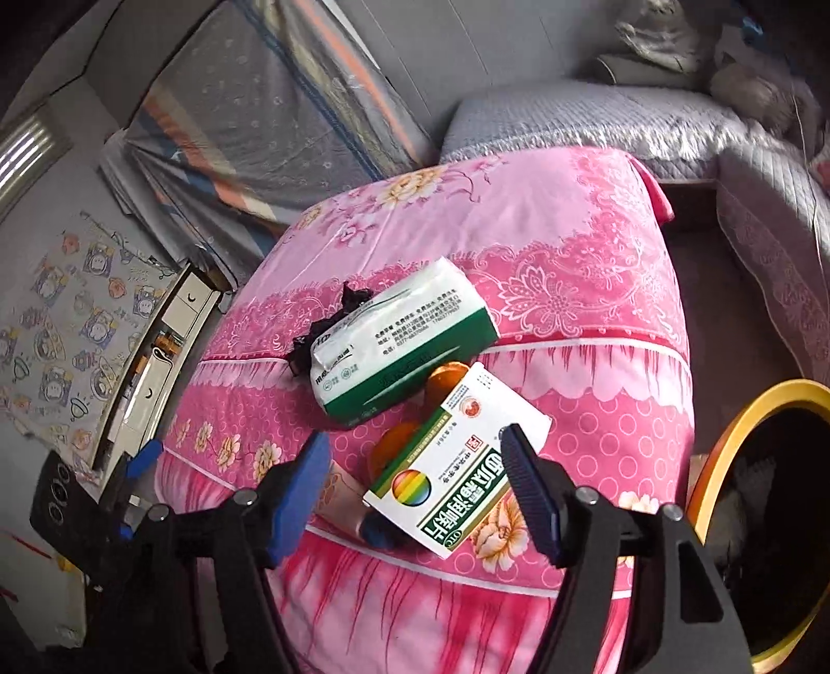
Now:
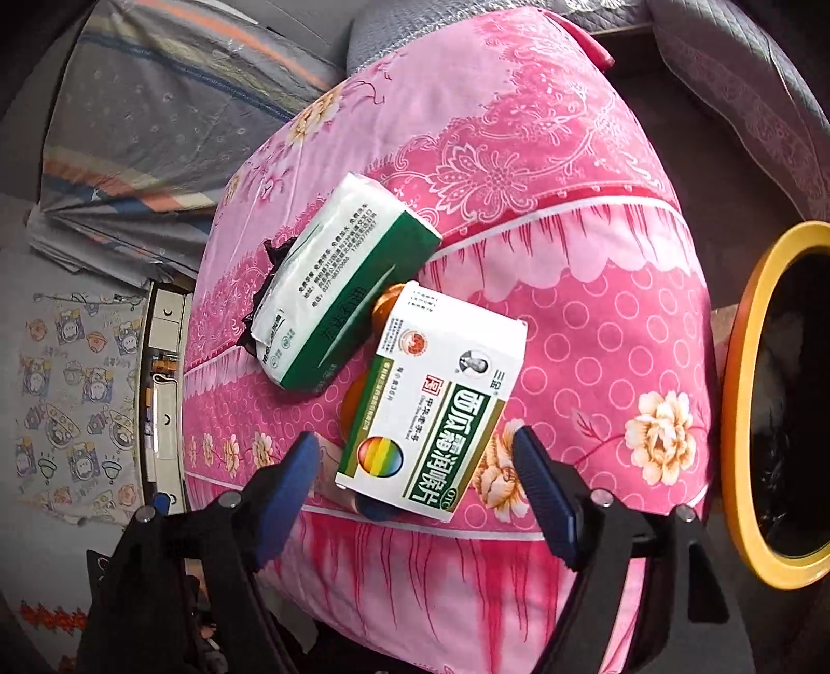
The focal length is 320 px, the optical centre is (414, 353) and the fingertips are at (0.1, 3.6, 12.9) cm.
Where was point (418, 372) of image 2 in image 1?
[467, 430]
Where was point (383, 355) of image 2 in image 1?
[445, 409]
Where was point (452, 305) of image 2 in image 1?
[503, 389]
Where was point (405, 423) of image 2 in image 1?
[442, 467]
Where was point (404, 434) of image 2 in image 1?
[438, 474]
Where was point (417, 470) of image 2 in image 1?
[437, 507]
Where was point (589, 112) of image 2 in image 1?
[640, 267]
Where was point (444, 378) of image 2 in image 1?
[484, 441]
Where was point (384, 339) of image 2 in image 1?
[450, 397]
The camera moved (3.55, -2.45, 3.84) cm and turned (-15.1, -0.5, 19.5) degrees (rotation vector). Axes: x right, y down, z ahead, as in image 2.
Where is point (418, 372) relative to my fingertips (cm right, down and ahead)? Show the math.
Match in image 1: (467, 430)
Lens distortion: small
Without the rotation = (467, 430) rotated by (15.1, 0.5, -19.5) degrees = (477, 324)
Shift in x = 477 - 418 = 59 px
Pixels from centre = 477 - 414 = 63 px
Depth = (focal length * move right - pixels from centre * move ahead) / shift = (320 * 3.55 - 63 * 3.84) / 59 = (1136 - 241.92) / 59 = 894.08 / 59 = 15.2 cm
Right of the camera = (x - centre x) * depth / focal length = (418 - 414) * 15.2 / 320 = 0.2 cm
Down from the camera = (y - centre y) * depth / focal length = (372 - 353) * 15.2 / 320 = 0.9 cm
From the fingertips = (right, down, depth) - fingertips = (0.2, 0.9, 15.2) - (0.1, 3.6, 12.9) = (0.1, -2.7, 2.3) cm
Between the fingers? no
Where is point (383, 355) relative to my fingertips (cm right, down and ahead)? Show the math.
Match in image 1: (445, 409)
Lens distortion: small
Without the rotation = (445, 409) rotated by (15.1, 0.5, -19.5) degrees = (450, 312)
Shift in x = 450 - 383 = 67 px
Pixels from centre = 450 - 414 = 36 px
Depth = (focal length * move right - pixels from centre * move ahead) / shift = (320 * 3.55 - 36 * 3.84) / 67 = (1136 - 138.24) / 67 = 997.76 / 67 = 14.9 cm
Right of the camera = (x - centre x) * depth / focal length = (383 - 414) * 14.9 / 320 = -1.4 cm
Down from the camera = (y - centre y) * depth / focal length = (355 - 353) * 14.9 / 320 = 0.1 cm
From the fingertips = (right, down, depth) - fingertips = (-1.4, 0.1, 14.9) - (0.1, 3.6, 12.9) = (-1.5, -3.5, 2.0) cm
Between the fingers? no
